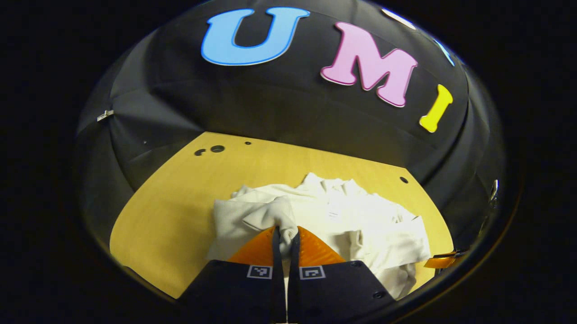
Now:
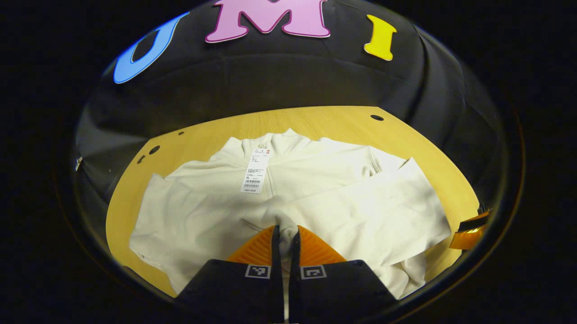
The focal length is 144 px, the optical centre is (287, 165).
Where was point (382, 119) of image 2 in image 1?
[407, 181]
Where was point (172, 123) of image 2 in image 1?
[239, 128]
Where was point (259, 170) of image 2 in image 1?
[336, 206]
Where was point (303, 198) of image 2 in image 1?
[368, 229]
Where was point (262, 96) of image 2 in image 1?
[332, 139]
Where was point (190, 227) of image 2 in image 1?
hidden
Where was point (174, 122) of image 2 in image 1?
[242, 128]
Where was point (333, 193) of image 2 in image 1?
[381, 228]
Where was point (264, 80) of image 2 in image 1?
[341, 128]
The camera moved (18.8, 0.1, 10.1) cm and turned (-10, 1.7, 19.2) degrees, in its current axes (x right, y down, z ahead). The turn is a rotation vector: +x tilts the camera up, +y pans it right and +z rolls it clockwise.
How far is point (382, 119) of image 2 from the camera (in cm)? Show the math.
Match in image 1: (407, 181)
Lens distortion: too large to triangulate
Depth ≈ 42.8 cm
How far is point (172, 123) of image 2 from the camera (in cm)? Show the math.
Match in image 1: (239, 128)
Lens distortion: too large to triangulate
Depth ≈ 41.3 cm
